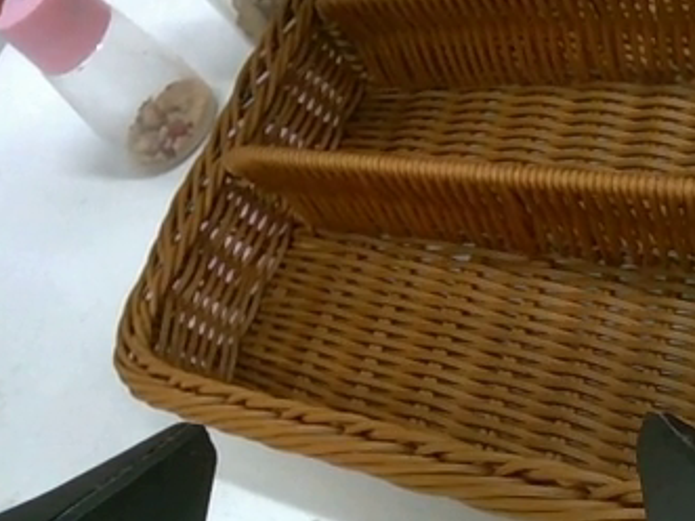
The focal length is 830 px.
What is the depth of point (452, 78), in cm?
37.0
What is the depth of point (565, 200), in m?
0.27
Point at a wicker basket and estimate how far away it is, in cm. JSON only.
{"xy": [607, 150], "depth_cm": 32.4}
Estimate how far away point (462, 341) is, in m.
0.31
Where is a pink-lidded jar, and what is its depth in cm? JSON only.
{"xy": [137, 93], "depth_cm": 42.3}
